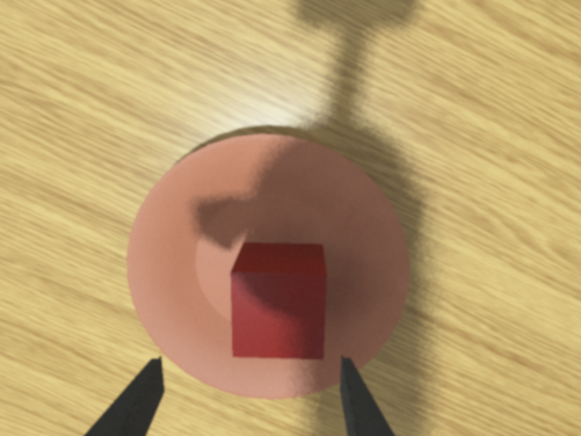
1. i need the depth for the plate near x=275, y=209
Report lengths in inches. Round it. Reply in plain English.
The plate near x=275, y=209 appears at a camera distance of 10in.
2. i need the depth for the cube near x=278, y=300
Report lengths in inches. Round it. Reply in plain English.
The cube near x=278, y=300 appears at a camera distance of 9in.
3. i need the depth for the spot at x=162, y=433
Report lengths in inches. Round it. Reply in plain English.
The spot at x=162, y=433 appears at a camera distance of 12in.
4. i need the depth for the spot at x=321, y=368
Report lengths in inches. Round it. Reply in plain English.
The spot at x=321, y=368 appears at a camera distance of 10in.
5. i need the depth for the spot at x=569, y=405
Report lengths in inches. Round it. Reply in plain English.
The spot at x=569, y=405 appears at a camera distance of 11in.
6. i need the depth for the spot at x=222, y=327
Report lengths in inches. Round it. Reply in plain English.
The spot at x=222, y=327 appears at a camera distance of 11in.
